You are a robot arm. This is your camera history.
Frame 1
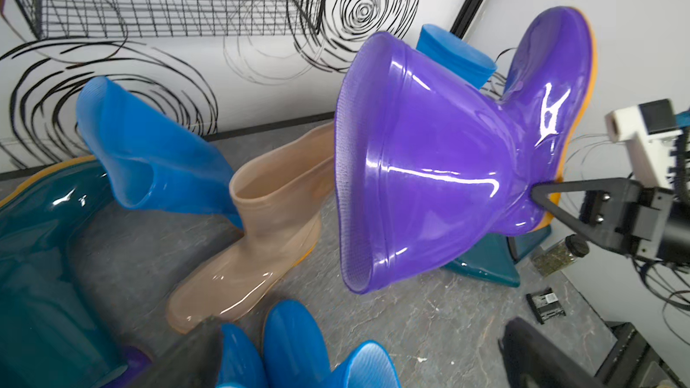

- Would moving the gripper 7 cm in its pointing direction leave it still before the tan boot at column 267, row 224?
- yes
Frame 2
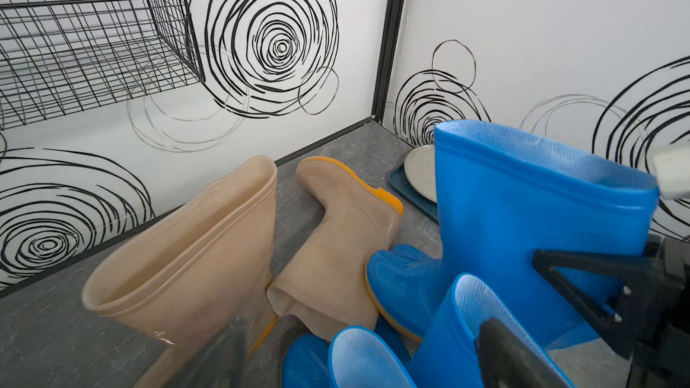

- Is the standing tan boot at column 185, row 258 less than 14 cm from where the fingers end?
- no
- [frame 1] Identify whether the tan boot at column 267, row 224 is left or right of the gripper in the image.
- Left, no doubt.
